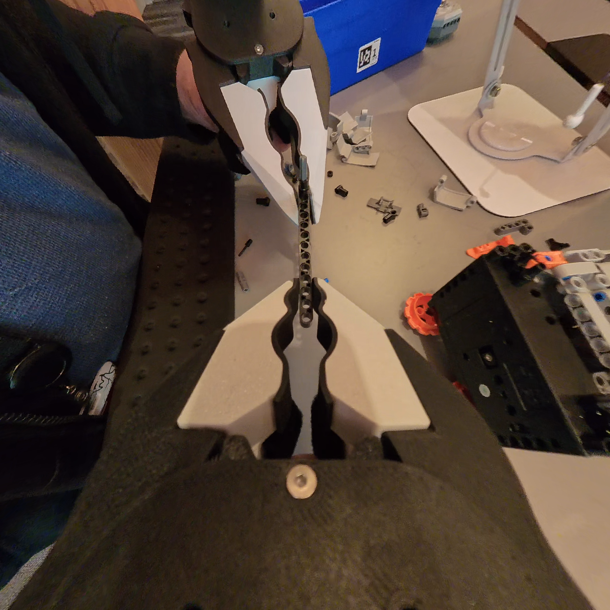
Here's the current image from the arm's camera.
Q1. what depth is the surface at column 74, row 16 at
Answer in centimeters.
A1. I'd estimate 23 cm.

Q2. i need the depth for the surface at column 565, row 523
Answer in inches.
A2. Roughly 7 in.

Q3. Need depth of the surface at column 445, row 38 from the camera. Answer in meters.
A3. 0.45 m, roughly.

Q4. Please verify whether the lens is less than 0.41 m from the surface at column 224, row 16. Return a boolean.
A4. true

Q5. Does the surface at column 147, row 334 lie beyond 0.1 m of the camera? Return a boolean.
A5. true

